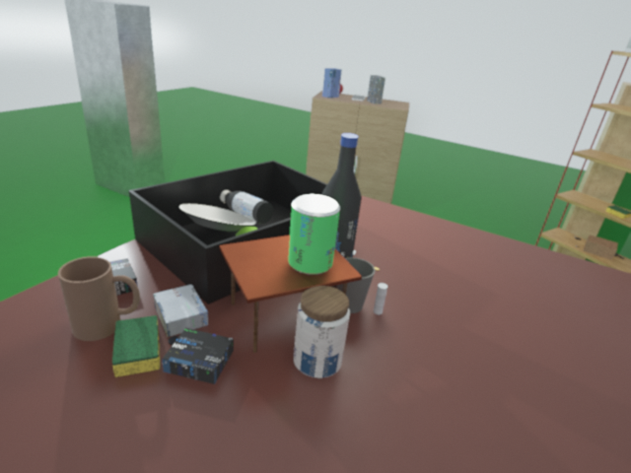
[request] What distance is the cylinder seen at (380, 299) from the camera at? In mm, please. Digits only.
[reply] 770
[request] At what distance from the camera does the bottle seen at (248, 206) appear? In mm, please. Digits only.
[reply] 941
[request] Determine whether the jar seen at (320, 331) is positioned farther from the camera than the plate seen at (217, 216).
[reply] no
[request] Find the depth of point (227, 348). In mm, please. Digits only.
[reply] 639
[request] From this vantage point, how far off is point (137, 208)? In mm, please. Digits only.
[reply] 882
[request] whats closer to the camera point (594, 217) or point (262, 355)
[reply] point (262, 355)
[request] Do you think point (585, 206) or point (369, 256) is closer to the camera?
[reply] point (369, 256)
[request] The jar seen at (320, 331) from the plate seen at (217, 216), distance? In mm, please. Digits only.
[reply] 494
